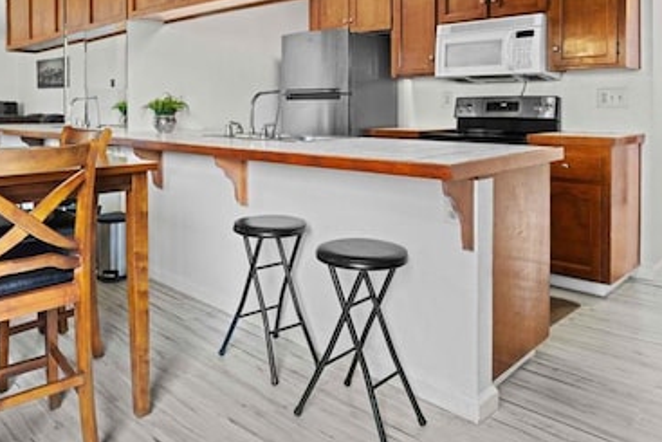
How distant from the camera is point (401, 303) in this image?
94.8 inches

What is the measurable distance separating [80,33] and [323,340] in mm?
3189

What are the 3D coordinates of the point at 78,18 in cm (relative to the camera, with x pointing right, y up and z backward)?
(-190, 152, -441)

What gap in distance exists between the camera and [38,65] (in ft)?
14.7

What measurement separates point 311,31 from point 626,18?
7.60 ft

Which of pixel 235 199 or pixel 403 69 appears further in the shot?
pixel 403 69

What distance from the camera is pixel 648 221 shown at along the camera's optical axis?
425 cm

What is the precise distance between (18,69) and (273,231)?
10.6 feet

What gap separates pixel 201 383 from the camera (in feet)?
7.83

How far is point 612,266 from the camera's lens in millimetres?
3803

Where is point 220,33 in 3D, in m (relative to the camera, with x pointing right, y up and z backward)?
(-0.89, 1.52, -4.87)

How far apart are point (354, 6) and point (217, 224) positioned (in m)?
2.65

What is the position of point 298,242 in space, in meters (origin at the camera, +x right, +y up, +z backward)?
(-0.14, -0.09, -2.54)

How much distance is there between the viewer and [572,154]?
3828mm

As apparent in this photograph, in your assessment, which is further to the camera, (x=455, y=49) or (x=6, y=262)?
(x=455, y=49)

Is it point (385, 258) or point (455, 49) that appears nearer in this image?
point (385, 258)

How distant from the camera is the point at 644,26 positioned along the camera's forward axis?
4.04 m

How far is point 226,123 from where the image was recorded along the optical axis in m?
5.02

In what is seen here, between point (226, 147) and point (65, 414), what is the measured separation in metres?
1.23

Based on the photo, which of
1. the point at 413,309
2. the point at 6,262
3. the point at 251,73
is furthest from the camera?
the point at 251,73

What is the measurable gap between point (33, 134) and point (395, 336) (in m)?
2.82

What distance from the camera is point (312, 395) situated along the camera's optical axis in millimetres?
2326

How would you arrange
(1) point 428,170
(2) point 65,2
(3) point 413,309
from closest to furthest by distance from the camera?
(1) point 428,170
(3) point 413,309
(2) point 65,2
